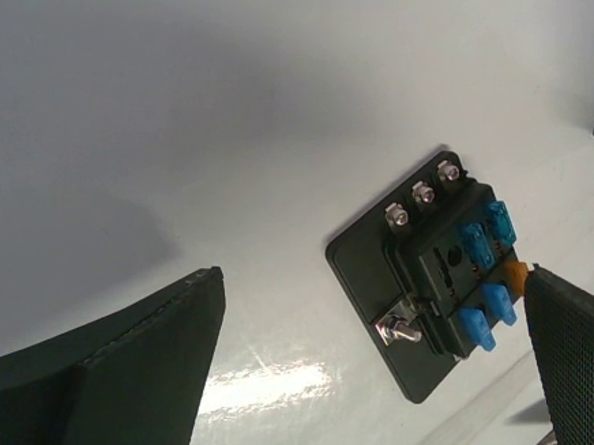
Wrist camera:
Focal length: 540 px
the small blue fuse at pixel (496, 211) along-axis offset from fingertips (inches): 1.9
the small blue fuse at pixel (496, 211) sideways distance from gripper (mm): right by 54
